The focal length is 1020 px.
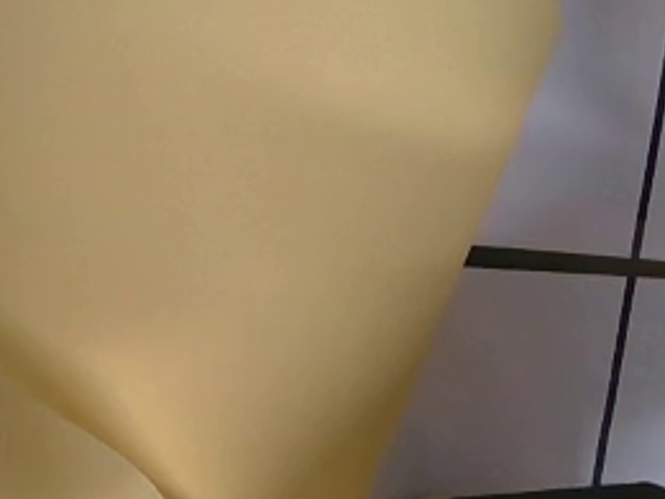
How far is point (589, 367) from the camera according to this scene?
215 mm

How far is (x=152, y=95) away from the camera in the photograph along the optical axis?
128 millimetres

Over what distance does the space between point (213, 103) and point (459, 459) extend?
0.087 m

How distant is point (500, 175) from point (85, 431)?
0.091 meters

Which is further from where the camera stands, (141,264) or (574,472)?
(574,472)

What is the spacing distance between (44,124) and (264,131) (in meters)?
0.034

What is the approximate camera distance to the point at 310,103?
0.148 metres

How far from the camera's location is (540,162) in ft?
0.627

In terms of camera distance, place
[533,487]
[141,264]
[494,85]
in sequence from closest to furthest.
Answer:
[141,264] < [494,85] < [533,487]

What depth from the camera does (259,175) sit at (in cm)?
14.3

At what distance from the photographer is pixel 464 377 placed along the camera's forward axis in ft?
0.604

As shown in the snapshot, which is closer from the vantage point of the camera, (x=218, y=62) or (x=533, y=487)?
(x=218, y=62)

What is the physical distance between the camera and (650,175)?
221 millimetres

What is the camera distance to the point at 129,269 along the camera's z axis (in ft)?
0.425

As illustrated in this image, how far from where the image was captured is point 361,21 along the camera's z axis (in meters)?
0.153

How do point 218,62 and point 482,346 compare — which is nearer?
point 218,62

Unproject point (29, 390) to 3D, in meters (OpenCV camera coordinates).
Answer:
(-0.037, 0.017, 0.121)

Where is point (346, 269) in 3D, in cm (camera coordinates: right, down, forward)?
(0.2, 0.3, 15.9)

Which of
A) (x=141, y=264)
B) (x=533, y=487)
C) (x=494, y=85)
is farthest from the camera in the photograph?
(x=533, y=487)

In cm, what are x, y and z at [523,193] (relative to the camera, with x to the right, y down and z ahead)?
(3.4, -1.0, 18.9)

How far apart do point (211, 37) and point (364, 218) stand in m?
0.040

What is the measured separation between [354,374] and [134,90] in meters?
0.061
